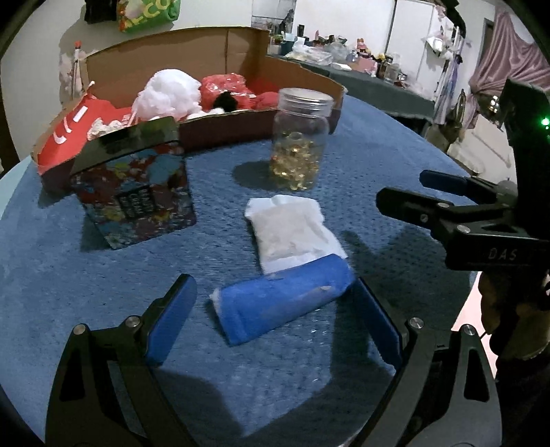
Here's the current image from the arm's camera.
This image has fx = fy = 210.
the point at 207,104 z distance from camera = 25.8 cm.
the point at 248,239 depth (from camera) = 13.3 cm.
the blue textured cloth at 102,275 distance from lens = 9.9 cm.
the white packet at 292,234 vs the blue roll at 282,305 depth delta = 3.8 cm.
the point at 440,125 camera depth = 151.5 cm.
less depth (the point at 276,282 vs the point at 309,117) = The point at 276,282.
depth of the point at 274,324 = 9.2 cm.
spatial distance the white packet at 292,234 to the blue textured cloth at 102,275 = 12.7 cm.
